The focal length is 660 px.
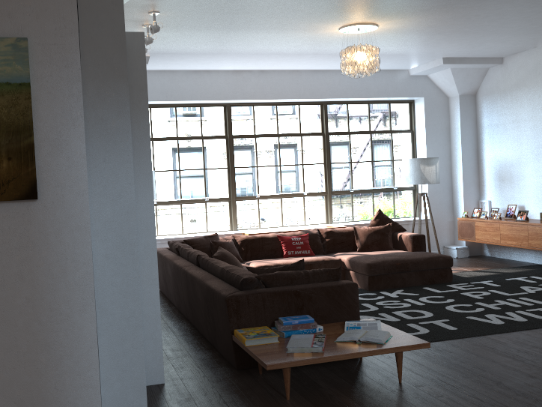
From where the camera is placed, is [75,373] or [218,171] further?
[218,171]

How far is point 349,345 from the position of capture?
170 inches

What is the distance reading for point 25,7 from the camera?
2.48m

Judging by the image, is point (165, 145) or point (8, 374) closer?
point (8, 374)

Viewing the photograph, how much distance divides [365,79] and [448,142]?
174cm

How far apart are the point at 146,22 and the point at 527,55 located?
18.2 feet

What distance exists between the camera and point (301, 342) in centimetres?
429

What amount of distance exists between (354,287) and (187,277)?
1.82 m

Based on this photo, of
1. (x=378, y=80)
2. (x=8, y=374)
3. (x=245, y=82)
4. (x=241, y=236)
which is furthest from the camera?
(x=378, y=80)

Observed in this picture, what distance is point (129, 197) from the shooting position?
386 cm

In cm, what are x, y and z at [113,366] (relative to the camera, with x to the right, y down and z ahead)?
(-92, 94, 385)

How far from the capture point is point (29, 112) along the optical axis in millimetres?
2461

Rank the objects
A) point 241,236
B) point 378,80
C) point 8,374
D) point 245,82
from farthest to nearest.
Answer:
point 378,80 > point 245,82 > point 241,236 > point 8,374

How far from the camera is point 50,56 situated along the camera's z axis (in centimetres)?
251

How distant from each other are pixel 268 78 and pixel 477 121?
343cm

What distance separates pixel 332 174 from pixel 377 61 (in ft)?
11.4

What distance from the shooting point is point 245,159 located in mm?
10103

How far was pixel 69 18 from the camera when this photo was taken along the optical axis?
99.4 inches

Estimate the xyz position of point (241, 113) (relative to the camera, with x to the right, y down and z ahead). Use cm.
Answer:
(-45, -137, 1010)

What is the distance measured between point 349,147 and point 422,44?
2.49 metres

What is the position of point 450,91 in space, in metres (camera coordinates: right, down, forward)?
(2.84, -1.77, 10.53)

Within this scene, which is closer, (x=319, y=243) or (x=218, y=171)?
(x=319, y=243)

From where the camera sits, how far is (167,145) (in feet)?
32.0
